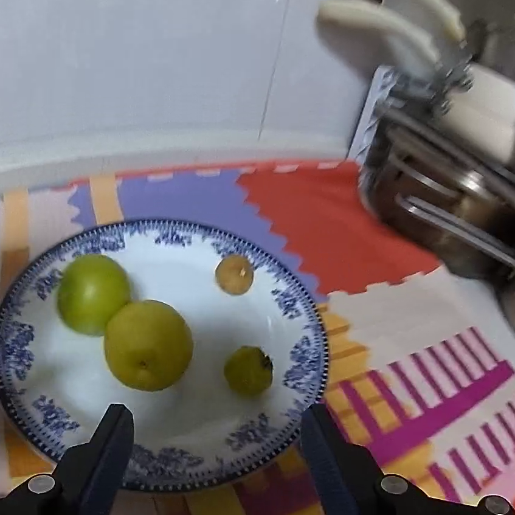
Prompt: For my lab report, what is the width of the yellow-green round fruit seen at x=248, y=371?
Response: 2.8 centimeters

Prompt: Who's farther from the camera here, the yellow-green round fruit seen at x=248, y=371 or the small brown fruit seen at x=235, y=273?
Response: the small brown fruit

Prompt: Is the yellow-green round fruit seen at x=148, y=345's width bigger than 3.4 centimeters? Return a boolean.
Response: true

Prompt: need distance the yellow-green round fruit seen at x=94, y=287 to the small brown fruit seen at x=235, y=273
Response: 10.1 centimeters

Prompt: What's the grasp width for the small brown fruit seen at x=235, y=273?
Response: 2.8 centimeters

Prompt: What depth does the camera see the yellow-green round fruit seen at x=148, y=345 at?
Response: 18.7 centimeters

